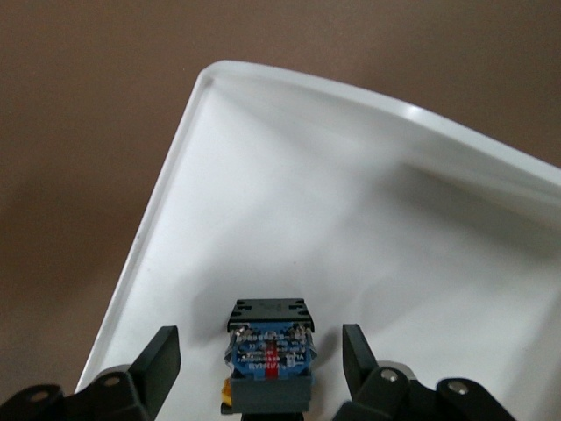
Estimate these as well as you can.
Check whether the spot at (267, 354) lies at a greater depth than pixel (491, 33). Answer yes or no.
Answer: No.
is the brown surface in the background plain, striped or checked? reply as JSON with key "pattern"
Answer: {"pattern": "plain"}
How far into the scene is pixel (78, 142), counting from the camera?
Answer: 35.5 centimeters.
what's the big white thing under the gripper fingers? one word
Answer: Tray
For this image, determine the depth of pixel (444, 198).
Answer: 14.9 centimeters.
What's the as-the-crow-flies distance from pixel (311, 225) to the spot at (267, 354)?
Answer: 5.5 centimeters.
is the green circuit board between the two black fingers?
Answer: Yes, but the board is blue, not green.
